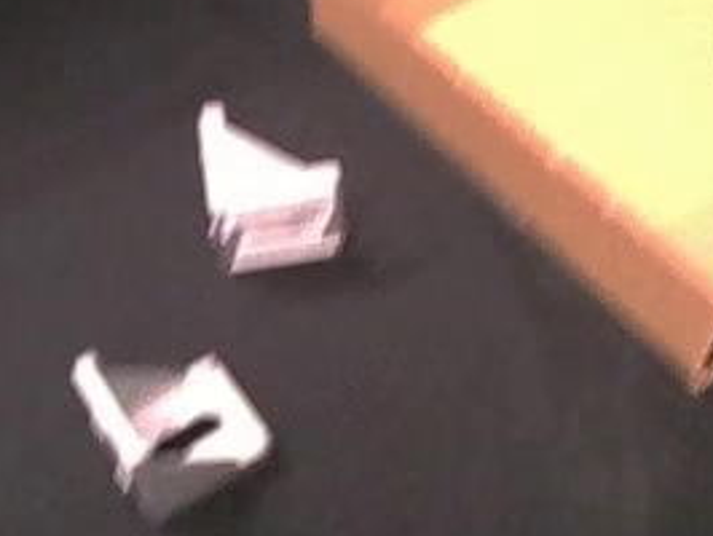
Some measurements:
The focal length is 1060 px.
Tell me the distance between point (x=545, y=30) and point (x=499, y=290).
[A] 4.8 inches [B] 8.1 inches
A
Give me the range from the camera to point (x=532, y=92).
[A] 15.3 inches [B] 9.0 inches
A
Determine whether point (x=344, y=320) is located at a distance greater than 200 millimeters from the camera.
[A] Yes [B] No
A
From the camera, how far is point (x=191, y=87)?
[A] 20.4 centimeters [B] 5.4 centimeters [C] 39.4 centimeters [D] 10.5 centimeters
C
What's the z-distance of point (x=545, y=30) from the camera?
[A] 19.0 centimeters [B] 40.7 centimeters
B
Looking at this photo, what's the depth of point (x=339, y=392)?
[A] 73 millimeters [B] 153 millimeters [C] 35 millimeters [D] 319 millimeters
D
